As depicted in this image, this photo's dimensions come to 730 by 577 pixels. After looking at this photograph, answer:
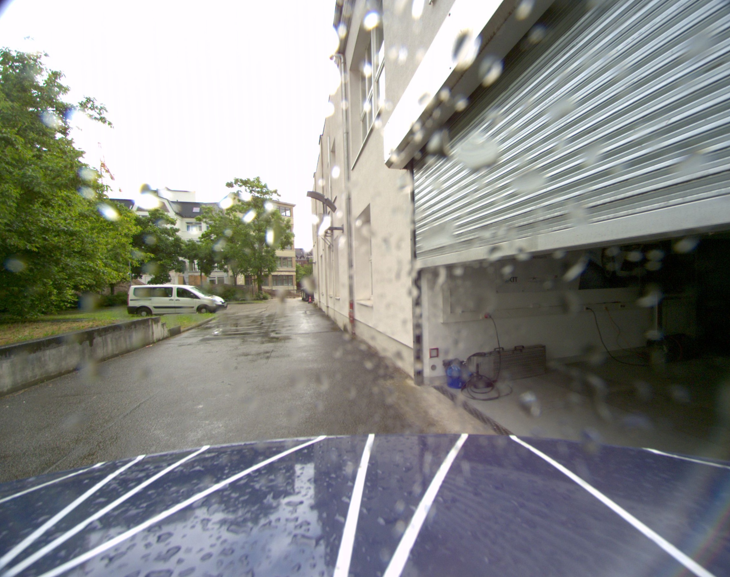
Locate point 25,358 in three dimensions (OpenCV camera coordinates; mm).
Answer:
(-5404, 1120, 4515)

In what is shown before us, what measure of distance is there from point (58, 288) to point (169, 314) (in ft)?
27.1

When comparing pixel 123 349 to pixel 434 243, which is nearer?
pixel 434 243

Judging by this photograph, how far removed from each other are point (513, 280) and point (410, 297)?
1956 millimetres

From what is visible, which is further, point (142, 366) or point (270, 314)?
point (270, 314)

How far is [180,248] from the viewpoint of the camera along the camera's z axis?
101ft

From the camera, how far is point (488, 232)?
2.24 metres

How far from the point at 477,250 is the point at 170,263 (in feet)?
111

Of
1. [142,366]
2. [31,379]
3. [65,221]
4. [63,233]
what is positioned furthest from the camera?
[65,221]

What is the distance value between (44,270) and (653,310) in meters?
13.6

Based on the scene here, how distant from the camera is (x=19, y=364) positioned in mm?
4417

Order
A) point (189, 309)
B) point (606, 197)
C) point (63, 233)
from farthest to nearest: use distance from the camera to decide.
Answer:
point (189, 309) → point (63, 233) → point (606, 197)

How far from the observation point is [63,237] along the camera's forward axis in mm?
6897

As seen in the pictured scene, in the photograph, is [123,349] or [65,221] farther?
[65,221]

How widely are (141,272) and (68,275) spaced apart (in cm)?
2623

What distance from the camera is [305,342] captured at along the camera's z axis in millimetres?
8296

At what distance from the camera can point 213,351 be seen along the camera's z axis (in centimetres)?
763

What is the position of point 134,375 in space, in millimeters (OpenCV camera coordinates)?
(-4580, 1748, 5576)

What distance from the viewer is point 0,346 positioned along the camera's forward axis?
5.05 metres

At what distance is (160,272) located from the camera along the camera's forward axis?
28212 mm

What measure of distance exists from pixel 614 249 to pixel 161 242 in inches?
1390

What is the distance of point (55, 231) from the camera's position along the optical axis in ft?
22.5

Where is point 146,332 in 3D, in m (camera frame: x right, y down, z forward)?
(-6.23, 1.26, 8.02)
